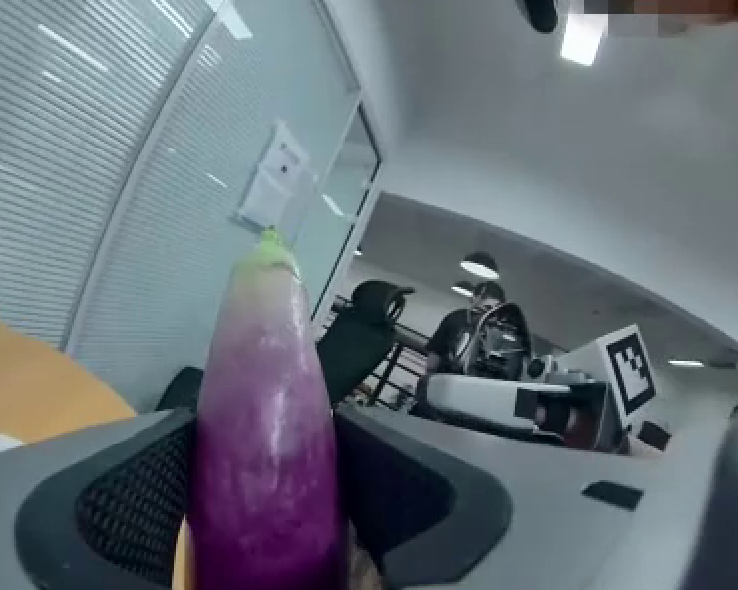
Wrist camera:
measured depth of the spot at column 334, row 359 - 109.4 centimetres
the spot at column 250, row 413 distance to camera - 7.9 centimetres
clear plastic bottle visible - No
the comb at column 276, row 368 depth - Not in frame
